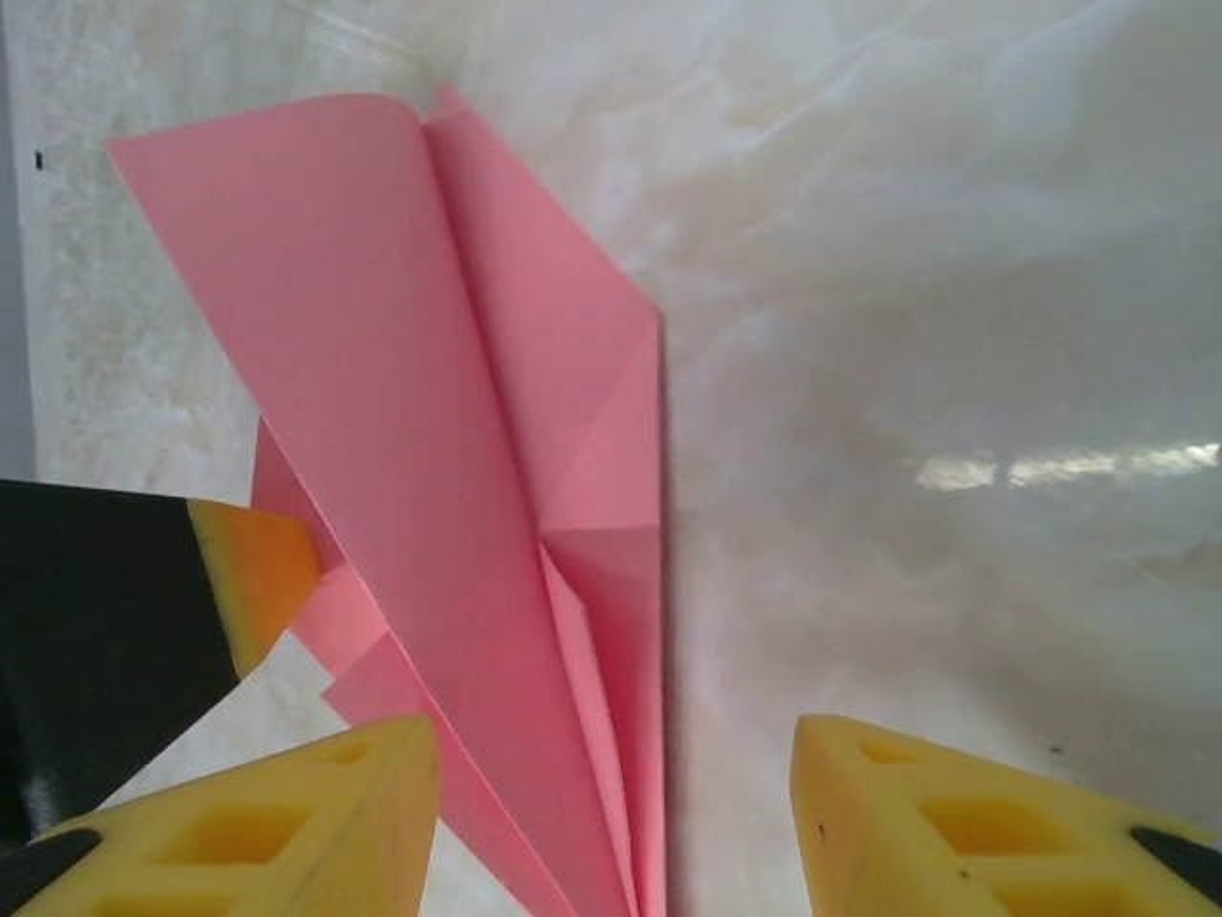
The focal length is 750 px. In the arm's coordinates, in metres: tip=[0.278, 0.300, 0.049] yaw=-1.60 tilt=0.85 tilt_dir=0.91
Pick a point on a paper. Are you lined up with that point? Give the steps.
Paper: pixel (443, 354)
Spot straight below the gripper: (782, 682)
Gap right in the picture ≈ -0.068 m
Gap up in the picture ≈ 0.060 m
Picture right, in the arm's axes = (cos(yaw), sin(yaw)) = (cos(-1.60), sin(-1.60)) = (-0.029, -1.000)
Picture up, in the arm's axes = (-sin(yaw), cos(yaw)) = (1.000, -0.029)
Move = gap right × picture right + gap up × picture up = -0.068 × (-0.029, -1.000) + 0.060 × (1.000, -0.029) = (0.062, 0.066) m
New position = tip + move = (0.278, 0.300) + (0.062, 0.066) = (0.340, 0.366) m
Length of the move = √(0.062² + 0.066²) = 0.091 m
Lined up (within 0.02 m)? 0.091 ≥ 0.02, so no
